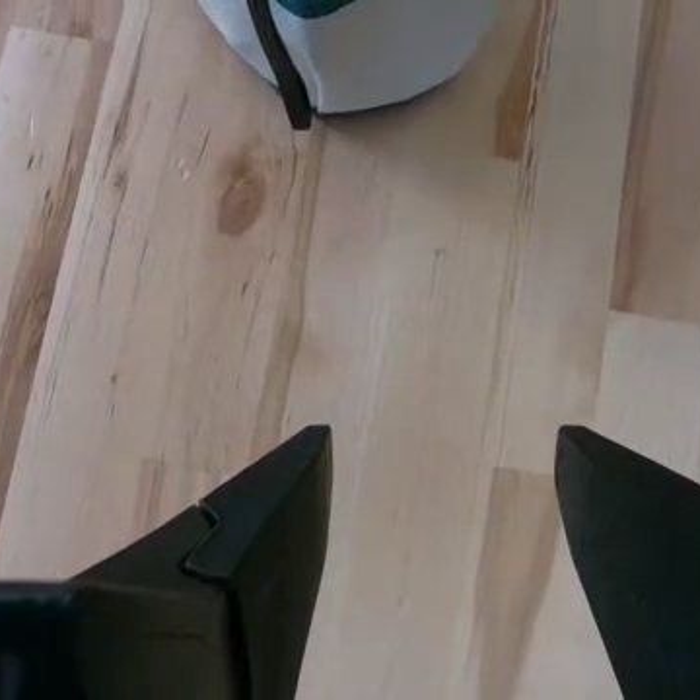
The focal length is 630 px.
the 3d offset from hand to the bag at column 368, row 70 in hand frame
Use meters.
left by 0.02 / up by 0.08 / forward by 0.19
